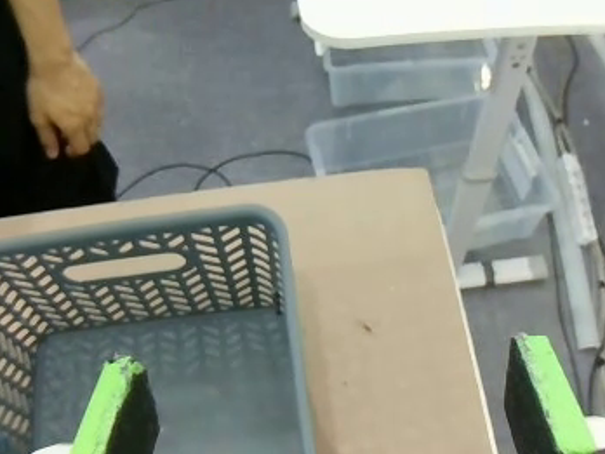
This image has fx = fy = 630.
<question>Depth reading at the point at x=82, y=16?</question>
<answer>203 centimeters</answer>
<question>Identify whichever of the point at x=336, y=66 and the point at x=583, y=364 lies farther from the camera.</question>
<answer>the point at x=336, y=66</answer>
<question>What's the depth to the point at x=588, y=319?</question>
<answer>140 centimeters</answer>
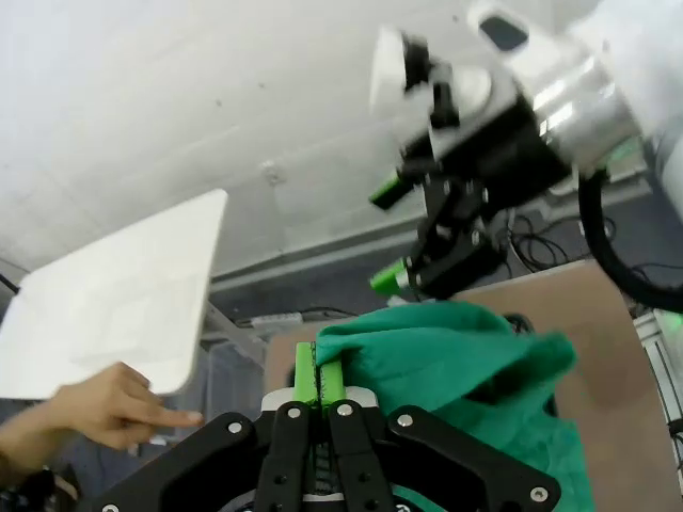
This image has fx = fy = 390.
<question>Depth reading at the point at x=168, y=22?</question>
<answer>103 centimeters</answer>
<question>Identify whichever of the point at x=149, y=157 and the point at x=300, y=275 lies farther from the camera.</question>
<answer>the point at x=300, y=275</answer>
<question>What's the depth to the point at x=489, y=485?</question>
<answer>7 centimeters</answer>
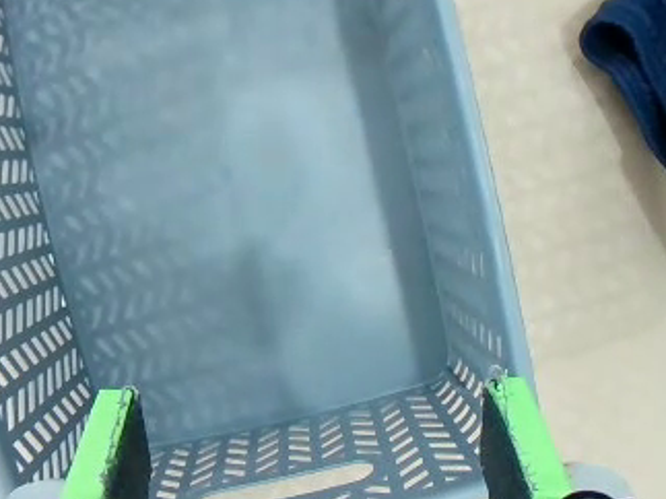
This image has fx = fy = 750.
<question>Depth reading at the point at x=69, y=260?</question>
<answer>39 centimeters</answer>
<question>What's the depth to the point at x=170, y=436?</question>
<answer>41 centimeters</answer>
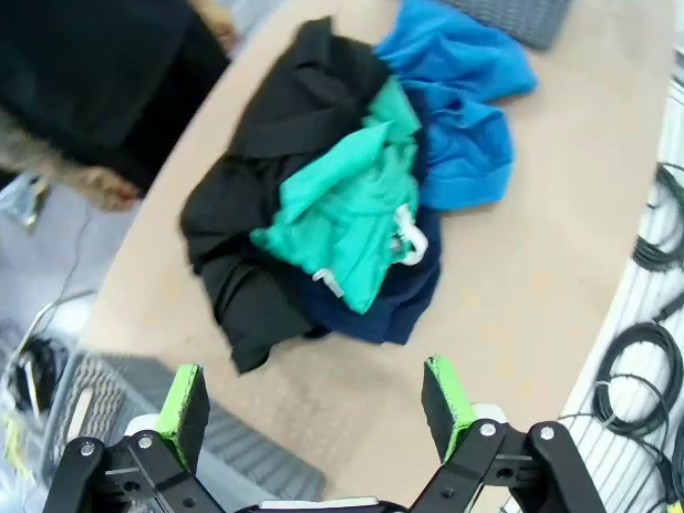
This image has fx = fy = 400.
<question>Depth reading at the point at x=146, y=300?</question>
<answer>48 centimeters</answer>
<question>What's the depth to the point at x=140, y=17?</question>
<answer>48 centimeters</answer>
